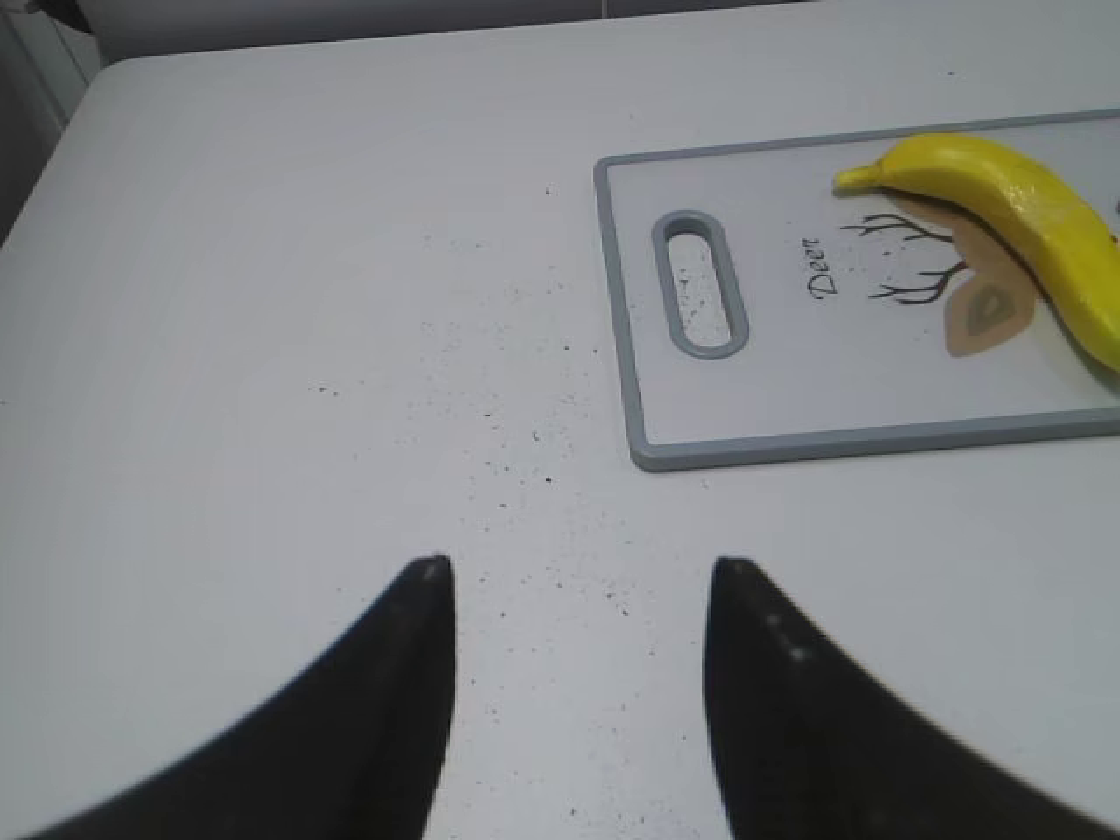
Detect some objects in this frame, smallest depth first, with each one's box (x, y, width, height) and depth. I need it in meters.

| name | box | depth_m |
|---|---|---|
| yellow banana | [833, 133, 287, 238] | 0.417 |
| white cutting board | [595, 112, 525, 357] | 0.422 |

